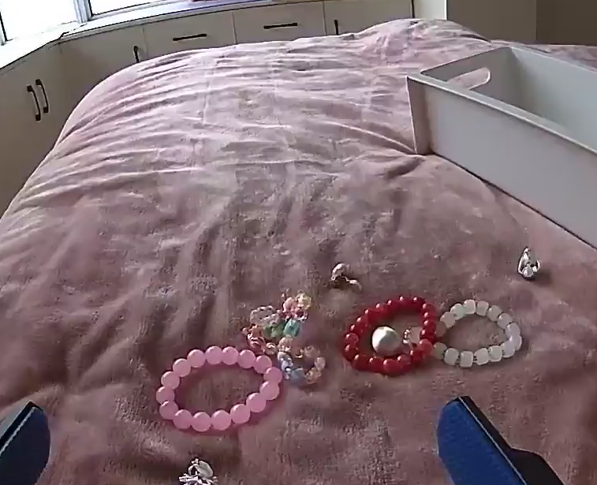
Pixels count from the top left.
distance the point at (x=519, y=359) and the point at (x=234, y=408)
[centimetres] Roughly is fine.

19 centimetres.

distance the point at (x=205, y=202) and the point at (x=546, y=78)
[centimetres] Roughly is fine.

43 centimetres.

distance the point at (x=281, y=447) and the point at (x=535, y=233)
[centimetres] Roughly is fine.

30 centimetres.

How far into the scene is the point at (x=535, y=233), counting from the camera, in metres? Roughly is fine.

0.41 metres.

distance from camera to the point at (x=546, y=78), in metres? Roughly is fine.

0.52 metres.

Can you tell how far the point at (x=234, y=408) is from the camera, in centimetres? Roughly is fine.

28 centimetres.

